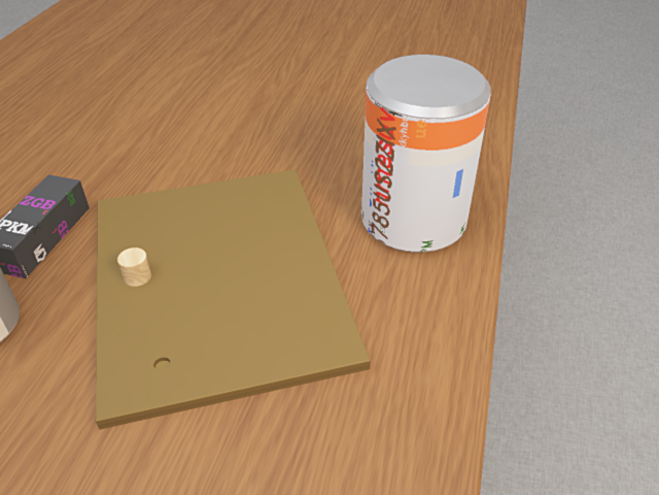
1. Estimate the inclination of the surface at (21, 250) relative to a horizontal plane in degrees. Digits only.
89
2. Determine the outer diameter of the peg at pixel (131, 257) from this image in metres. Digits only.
0.017
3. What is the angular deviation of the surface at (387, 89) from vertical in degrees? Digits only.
89
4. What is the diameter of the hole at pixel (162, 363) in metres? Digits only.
0.009
